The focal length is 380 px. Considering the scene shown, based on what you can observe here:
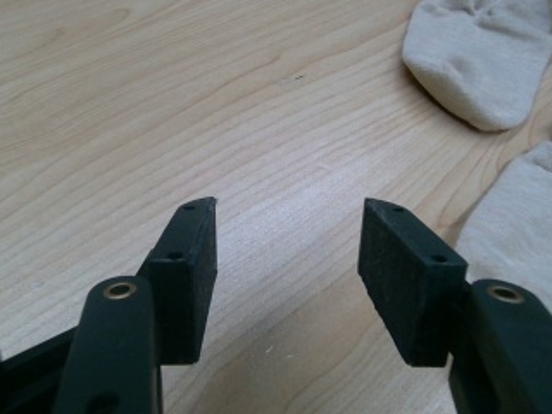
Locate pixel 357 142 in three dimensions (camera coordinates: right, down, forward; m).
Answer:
(0.040, -0.032, 0.186)

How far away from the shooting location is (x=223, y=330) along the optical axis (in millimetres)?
131

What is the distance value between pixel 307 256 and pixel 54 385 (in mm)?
103

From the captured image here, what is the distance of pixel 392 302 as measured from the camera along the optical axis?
0.086m

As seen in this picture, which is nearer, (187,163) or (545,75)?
(187,163)

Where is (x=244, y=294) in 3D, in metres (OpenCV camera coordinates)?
(-0.012, 0.032, 0.139)

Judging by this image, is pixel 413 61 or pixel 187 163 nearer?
pixel 187 163

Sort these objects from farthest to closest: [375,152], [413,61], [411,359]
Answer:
[413,61] > [375,152] > [411,359]

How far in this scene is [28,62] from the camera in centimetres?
19.9

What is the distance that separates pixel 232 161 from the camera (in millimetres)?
173

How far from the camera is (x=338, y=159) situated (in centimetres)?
17.9

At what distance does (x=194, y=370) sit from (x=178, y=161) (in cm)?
9.1

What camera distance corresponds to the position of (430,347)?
0.076 meters

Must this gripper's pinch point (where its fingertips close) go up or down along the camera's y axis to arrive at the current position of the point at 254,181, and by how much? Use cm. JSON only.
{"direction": "up", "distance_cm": 1.9}

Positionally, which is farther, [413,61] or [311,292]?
[413,61]

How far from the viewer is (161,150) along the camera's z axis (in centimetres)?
17.3

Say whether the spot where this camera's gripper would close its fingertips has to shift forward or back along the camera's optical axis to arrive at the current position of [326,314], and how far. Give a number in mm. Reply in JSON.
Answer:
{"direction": "forward", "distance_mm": 23}

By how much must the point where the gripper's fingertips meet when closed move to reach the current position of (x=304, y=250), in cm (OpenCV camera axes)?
(0.8, 1.0, 3.7)

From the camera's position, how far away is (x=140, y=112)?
0.185 metres

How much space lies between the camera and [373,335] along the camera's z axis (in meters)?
0.135

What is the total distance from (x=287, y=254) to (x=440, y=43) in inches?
6.61

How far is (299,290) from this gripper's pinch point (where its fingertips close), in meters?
0.037

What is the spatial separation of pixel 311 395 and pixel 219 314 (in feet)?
0.133

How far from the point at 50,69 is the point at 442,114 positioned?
212mm

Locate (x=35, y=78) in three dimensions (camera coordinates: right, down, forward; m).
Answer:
(-0.129, -0.069, 0.193)

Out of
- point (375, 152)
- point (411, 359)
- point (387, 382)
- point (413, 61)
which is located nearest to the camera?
point (411, 359)

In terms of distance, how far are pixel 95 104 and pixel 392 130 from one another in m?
0.151
